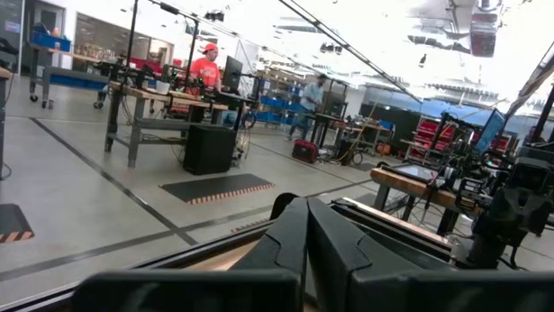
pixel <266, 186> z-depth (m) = 3.8
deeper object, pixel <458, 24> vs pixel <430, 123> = pixel <430, 123>
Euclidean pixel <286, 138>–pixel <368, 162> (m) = 1.9
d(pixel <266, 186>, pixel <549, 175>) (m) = 3.4
